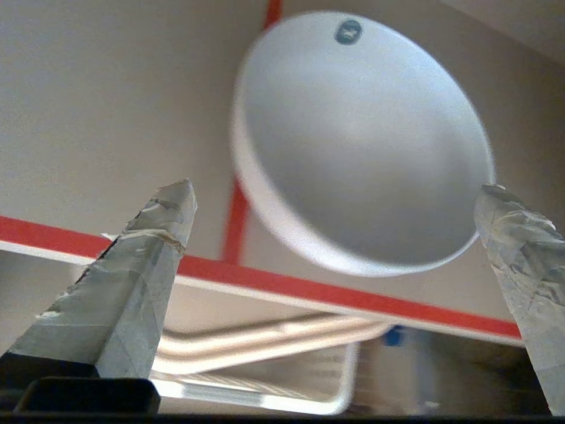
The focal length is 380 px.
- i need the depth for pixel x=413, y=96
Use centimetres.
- 17.7 centimetres
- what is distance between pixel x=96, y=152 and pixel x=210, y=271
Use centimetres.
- 6.8 centimetres
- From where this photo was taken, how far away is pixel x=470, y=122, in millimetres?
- 168 millimetres
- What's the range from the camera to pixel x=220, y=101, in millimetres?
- 188 millimetres
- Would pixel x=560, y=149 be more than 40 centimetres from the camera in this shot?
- no
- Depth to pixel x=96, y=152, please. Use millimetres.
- 161 millimetres
